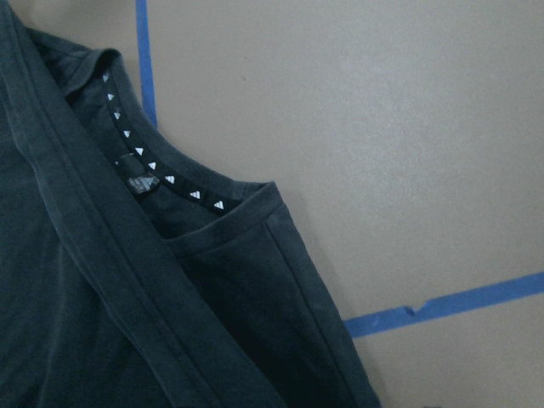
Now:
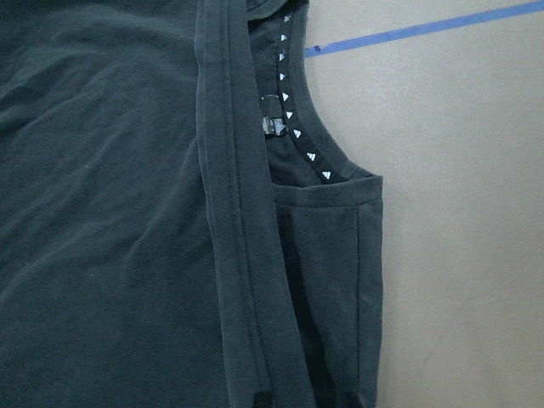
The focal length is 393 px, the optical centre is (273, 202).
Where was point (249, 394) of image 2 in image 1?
out of view
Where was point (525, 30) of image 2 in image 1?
out of view
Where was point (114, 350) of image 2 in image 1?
out of view
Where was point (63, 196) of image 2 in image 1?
out of view
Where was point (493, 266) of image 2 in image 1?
out of view
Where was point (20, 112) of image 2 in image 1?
out of view
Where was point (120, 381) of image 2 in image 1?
out of view
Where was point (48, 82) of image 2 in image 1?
out of view
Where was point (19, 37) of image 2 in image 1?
out of view
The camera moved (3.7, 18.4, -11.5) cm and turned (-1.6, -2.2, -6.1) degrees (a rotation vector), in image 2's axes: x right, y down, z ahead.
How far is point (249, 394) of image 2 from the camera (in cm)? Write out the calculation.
Match in image 1: out of view, so can't triangulate
Depth by eye: about 18.3 cm
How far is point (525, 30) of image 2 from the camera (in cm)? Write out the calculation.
Match in image 1: out of view, so can't triangulate
Depth by eye: about 29.3 cm
